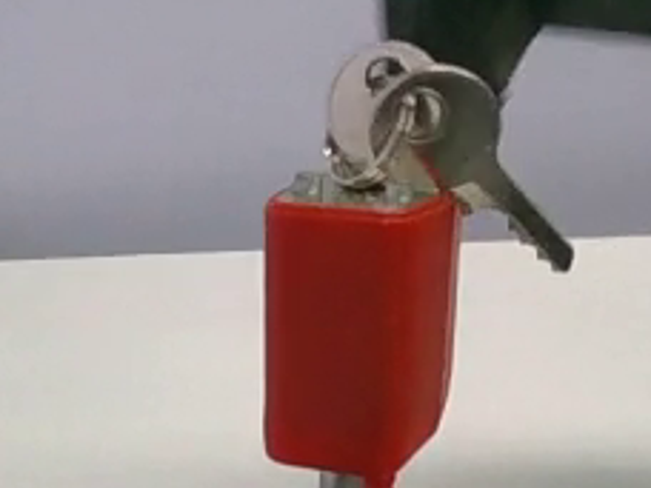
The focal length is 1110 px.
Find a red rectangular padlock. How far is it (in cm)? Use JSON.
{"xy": [358, 258], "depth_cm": 11.7}
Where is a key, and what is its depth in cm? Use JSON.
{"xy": [441, 109], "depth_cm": 12.3}
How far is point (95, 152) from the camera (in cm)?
76.9
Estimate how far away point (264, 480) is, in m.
0.537
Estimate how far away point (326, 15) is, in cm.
67.7
